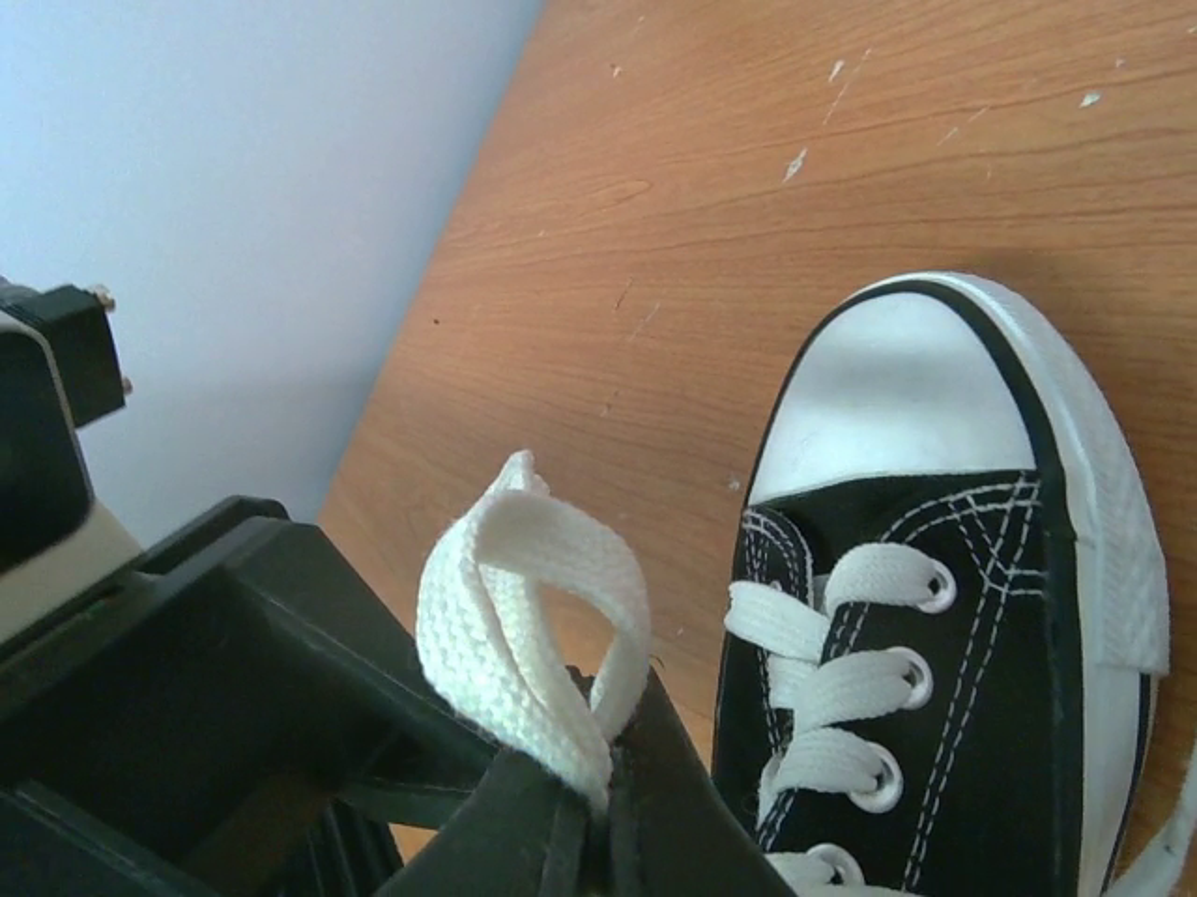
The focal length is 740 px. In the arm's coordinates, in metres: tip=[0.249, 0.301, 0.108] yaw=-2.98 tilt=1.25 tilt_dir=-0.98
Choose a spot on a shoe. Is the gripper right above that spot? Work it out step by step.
Shoe: at (945, 649)
Where the gripper would land: (819, 751)
Error right in the picture ≈ 0.020 m
Error up in the picture ≈ 0.014 m
Picture right, in the arm's axes = (cos(yaw), sin(yaw)) = (cos(-2.98), sin(-2.98)) = (-0.987, -0.161)
Picture up, in the arm's axes = (-sin(yaw), cos(yaw)) = (0.161, -0.987)
Move = error right × picture right + error up × picture up = 0.020 × (-0.987, -0.161) + 0.014 × (0.161, -0.987) = (-0.017, -0.017) m
Target = tip + move = (0.249, 0.301) + (-0.017, -0.017) = (0.232, 0.284) m
Length of the move = √((-0.017)² + (-0.017)²) = 0.024 m
Lined up (within 0.02 m)? 0.024 ≥ 0.02, so no
